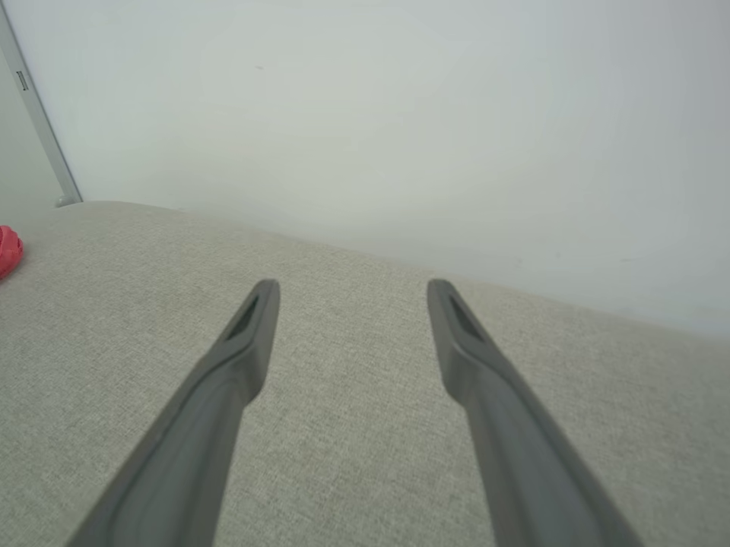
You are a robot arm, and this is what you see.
Q1. Distance of the pale wall at (396, 113) from the lens in cm? Leave out the unit.
A1. 44.7

Q2. The spot at (55, 354) nearer to the lens than the spot at (118, 270)? (yes/no)
A2. yes

Q3. Compute the depth of the spot at (348, 422) in camera coordinates. In cm, please. Leave out the unit.
A3. 21.0

Q4. Identify the one closer to the camera: the spot at (153, 349) or the spot at (687, 45).
A4. spot at (153, 349)

Q5. Is distance camera to the spot at (702, 24) smaller than 10 centimeters? (yes/no)
A5. no

Q6. What's the range from the camera to the spot at (55, 337) in cm? Leave out the unit.
A6. 26.3

